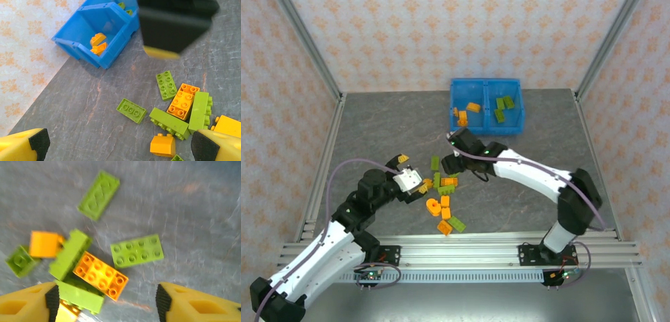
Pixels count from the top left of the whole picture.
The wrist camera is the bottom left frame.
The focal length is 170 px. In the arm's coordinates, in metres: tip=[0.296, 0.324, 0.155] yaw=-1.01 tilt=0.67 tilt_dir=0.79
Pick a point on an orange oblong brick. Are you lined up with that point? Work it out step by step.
Orange oblong brick: pixel (100, 275)
Spot straight below the gripper: (124, 273)
Offset right in the image ≈ -0.029 m
Offset up in the image ≈ -0.002 m
Image right, in the arm's axes = (cos(yaw), sin(yaw)) = (cos(-1.01), sin(-1.01)) = (0.532, -0.847)
Image up, in the arm's axes = (-sin(yaw), cos(yaw)) = (0.847, 0.532)
Move = offset right * image right + offset up * image up = -0.029 * (0.532, -0.847) + (-0.002) * (0.847, 0.532) = (-0.017, 0.023) m
Target = tip + move = (0.296, 0.324) + (-0.017, 0.023) = (0.279, 0.347) m
Distance to move = sqrt((-0.017)^2 + 0.023^2) = 0.029 m
Lined up (within 0.02 m)? 0.029 >= 0.02, so no
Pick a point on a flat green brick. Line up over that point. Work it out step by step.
Flat green brick: pixel (137, 250)
Spot straight below the gripper: (124, 273)
Offset right in the image ≈ 0.017 m
Offset up in the image ≈ 0.028 m
Image right, in the arm's axes = (cos(yaw), sin(yaw)) = (cos(-1.01), sin(-1.01)) = (0.532, -0.847)
Image up, in the arm's axes = (-sin(yaw), cos(yaw)) = (0.847, 0.532)
Move = offset right * image right + offset up * image up = 0.017 * (0.532, -0.847) + 0.028 * (0.847, 0.532) = (0.033, 0.000) m
Target = tip + move = (0.296, 0.324) + (0.033, 0.000) = (0.329, 0.324) m
Distance to move = sqrt(0.033^2 + 0.000^2) = 0.033 m
Lined up before the move (within 0.02 m)? 0.033 >= 0.02, so no
